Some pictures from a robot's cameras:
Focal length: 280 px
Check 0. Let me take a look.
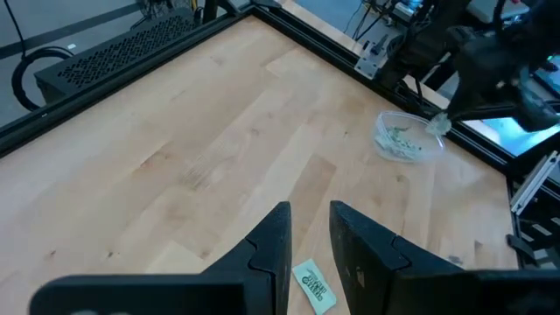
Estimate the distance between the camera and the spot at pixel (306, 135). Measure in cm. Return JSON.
{"estimate_cm": 50.9}
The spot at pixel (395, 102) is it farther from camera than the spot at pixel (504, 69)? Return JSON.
{"estimate": true}
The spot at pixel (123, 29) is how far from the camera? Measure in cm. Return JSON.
{"estimate_cm": 175.9}
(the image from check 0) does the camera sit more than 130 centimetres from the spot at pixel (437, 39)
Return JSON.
{"estimate": false}
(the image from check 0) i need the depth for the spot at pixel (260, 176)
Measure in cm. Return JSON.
{"estimate_cm": 42.3}
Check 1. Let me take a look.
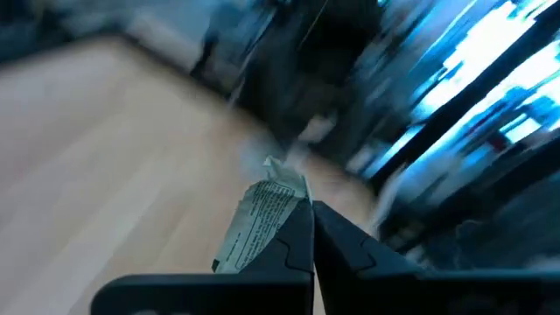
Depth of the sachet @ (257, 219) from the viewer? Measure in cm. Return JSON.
{"estimate_cm": 12.0}
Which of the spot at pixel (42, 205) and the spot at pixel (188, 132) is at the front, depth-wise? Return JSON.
{"estimate": "spot at pixel (42, 205)"}
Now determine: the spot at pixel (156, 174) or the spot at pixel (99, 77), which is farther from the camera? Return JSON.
{"estimate": "spot at pixel (99, 77)"}
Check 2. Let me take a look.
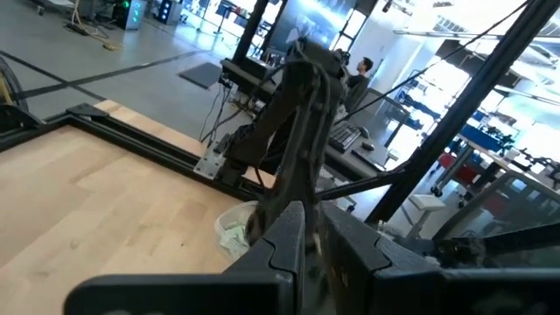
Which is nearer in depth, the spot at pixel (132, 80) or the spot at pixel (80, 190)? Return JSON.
{"estimate": "spot at pixel (80, 190)"}
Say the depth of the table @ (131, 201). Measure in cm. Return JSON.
{"estimate_cm": 51.2}
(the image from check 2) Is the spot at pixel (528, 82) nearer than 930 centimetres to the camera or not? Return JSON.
{"estimate": true}
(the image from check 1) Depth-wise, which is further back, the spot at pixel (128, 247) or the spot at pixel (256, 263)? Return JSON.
{"estimate": "spot at pixel (128, 247)"}
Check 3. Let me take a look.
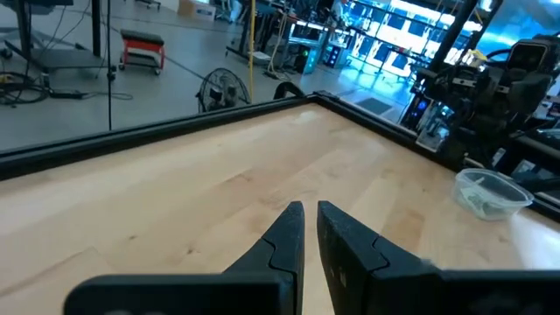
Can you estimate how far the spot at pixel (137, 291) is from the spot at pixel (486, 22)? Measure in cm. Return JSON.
{"estimate_cm": 130.4}
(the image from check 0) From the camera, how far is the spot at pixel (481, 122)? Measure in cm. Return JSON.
{"estimate_cm": 75.5}
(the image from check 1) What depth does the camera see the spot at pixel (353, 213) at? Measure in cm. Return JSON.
{"estimate_cm": 63.3}
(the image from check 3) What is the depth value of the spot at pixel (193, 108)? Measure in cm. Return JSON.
{"estimate_cm": 260.2}
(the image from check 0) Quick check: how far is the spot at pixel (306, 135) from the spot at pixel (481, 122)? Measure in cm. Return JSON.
{"estimate_cm": 55.4}
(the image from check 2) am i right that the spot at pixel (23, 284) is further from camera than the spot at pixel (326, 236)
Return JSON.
{"estimate": true}
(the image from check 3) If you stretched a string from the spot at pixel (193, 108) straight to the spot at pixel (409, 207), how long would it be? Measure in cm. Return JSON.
{"estimate_cm": 245.1}
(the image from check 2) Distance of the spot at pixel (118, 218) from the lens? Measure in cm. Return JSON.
{"estimate_cm": 46.7}
